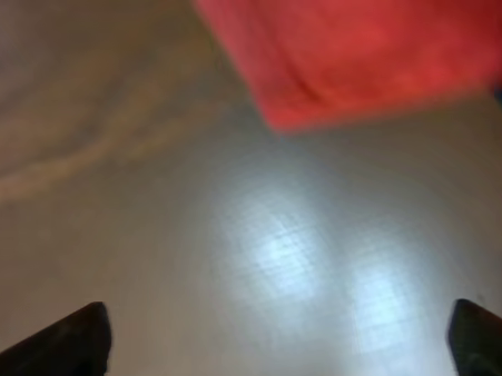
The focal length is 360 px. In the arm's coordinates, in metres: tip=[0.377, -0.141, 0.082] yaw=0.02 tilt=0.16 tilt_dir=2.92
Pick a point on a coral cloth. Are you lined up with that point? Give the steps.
Coral cloth: pixel (341, 59)
Where the gripper would land: (307, 197)
Error right in the image ~ 0.011 m
Error up in the image ~ 0.065 m
Image right, in the arm's axes = (cos(yaw), sin(yaw)) = (cos(0.02), sin(0.02)) = (1.000, 0.020)
Image up, in the arm's axes = (-sin(yaw), cos(yaw)) = (-0.020, 1.000)
Move = error right * image right + error up * image up = 0.011 * (1.000, 0.020) + 0.065 * (-0.020, 1.000) = (0.010, 0.065) m
Goal = tip + move = (0.377, -0.141) + (0.010, 0.065) = (0.387, -0.076) m
Length of the move = sqrt(0.010**2 + 0.065**2) = 0.066 m
Lined up (within 0.02 m)? 0.066 >= 0.02, so no
